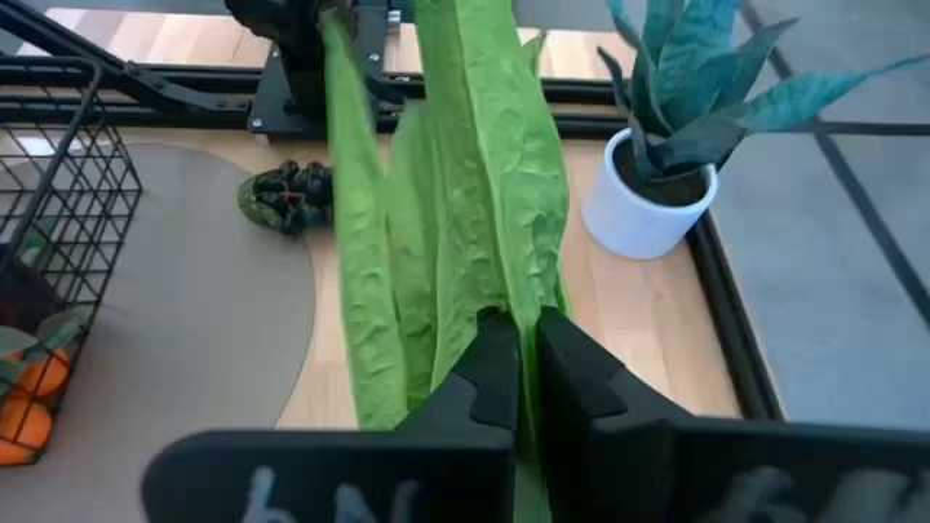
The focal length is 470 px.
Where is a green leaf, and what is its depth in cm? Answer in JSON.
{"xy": [369, 313], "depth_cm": 13.3}
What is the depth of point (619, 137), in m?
0.420
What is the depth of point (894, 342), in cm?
123.5
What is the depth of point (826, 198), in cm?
150.7
